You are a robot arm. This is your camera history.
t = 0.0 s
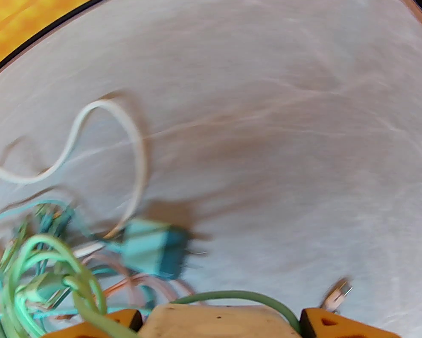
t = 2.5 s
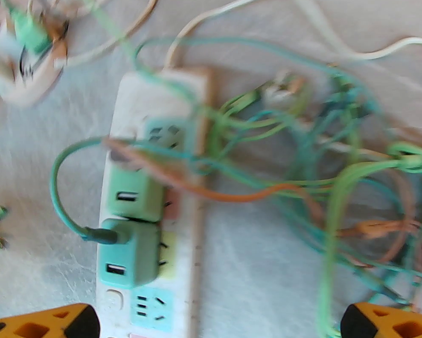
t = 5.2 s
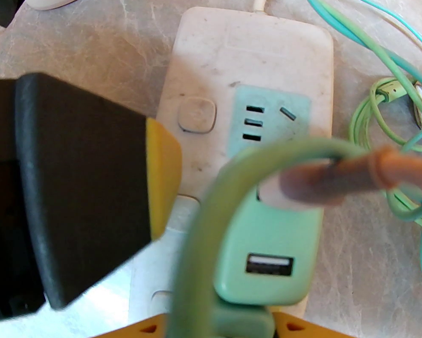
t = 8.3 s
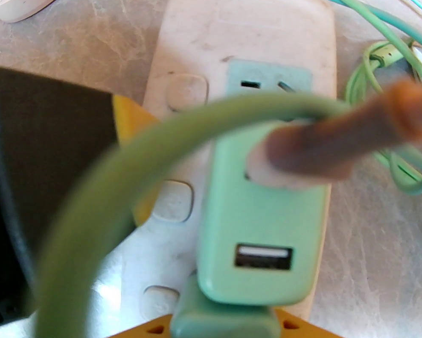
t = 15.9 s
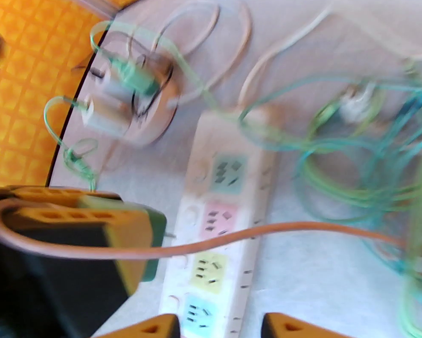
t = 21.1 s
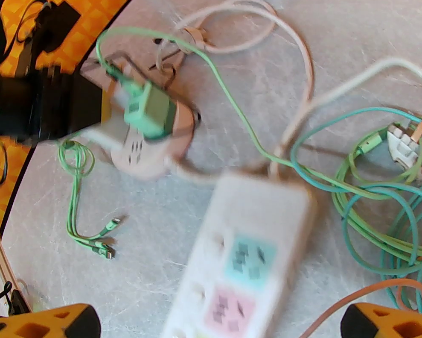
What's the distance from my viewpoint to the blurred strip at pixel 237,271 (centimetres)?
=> The blurred strip at pixel 237,271 sits about 19.5 cm away.
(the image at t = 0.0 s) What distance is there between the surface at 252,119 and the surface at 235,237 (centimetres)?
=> Roughly 9.7 cm.
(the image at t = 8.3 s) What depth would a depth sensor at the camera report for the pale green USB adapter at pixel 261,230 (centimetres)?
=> Roughly 6.4 cm.
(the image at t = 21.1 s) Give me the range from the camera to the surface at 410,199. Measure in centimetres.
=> Depth: 17.2 cm.
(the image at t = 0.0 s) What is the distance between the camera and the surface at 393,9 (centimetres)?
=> The surface at 393,9 sits about 23.6 cm away.
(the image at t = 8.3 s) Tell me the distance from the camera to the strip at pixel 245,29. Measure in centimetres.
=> Roughly 11.0 cm from the viewpoint.
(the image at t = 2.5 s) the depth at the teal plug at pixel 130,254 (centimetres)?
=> 15.6 cm or so.
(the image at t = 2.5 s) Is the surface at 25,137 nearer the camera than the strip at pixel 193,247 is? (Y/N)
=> N
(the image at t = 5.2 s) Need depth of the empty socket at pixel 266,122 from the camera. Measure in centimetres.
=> Depth: 12.0 cm.
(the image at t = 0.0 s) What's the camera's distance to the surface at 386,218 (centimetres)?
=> Roughly 19.1 cm.
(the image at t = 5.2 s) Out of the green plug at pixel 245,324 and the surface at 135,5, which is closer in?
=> I'd say the green plug at pixel 245,324.
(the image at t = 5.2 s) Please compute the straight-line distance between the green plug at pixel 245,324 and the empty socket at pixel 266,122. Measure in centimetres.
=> It's about 8.2 cm.
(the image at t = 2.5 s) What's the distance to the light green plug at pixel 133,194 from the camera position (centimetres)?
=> It's about 17.2 cm away.
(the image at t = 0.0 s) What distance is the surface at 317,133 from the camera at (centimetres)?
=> Around 22.2 cm.
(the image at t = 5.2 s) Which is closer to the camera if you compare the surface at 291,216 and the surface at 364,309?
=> The surface at 291,216, it seems.
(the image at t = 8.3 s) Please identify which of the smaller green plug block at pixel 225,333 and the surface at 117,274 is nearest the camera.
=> That's the smaller green plug block at pixel 225,333.
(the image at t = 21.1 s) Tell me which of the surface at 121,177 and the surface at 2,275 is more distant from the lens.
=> My answer is the surface at 2,275.
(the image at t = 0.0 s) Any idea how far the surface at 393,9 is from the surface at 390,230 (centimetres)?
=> About 25.1 cm.
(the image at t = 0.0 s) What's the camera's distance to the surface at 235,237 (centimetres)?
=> Its depth is about 21.4 cm.
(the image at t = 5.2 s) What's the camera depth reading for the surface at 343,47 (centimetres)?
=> 16.0 cm from the camera.
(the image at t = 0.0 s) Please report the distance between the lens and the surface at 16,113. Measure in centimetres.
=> 31.6 cm from the camera.
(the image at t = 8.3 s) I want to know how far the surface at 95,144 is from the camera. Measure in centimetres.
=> That's 6.4 cm.
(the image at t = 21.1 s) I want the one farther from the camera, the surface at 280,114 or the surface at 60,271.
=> The surface at 60,271 is the more distant one.
